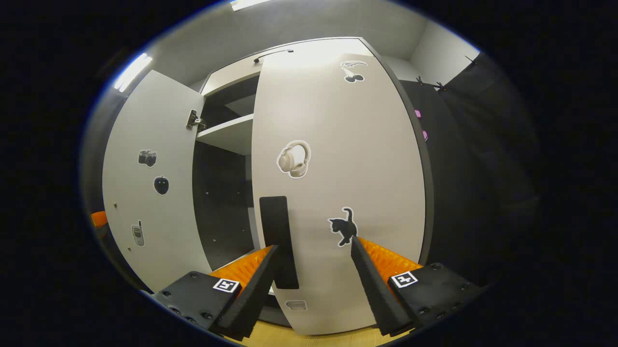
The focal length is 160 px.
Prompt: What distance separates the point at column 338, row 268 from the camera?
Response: 194mm

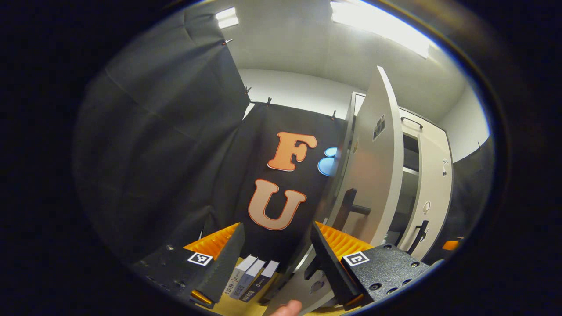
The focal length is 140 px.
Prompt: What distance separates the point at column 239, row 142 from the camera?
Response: 928mm

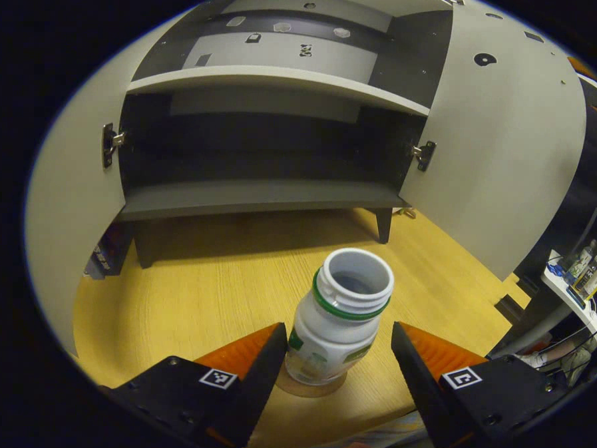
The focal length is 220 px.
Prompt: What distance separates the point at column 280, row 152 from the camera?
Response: 509mm

